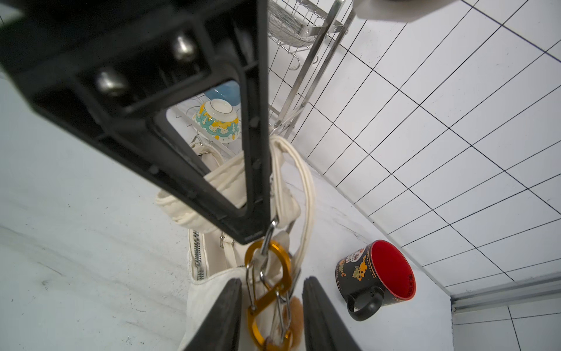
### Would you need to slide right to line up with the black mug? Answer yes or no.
yes

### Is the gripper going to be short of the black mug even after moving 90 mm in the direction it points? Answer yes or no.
yes

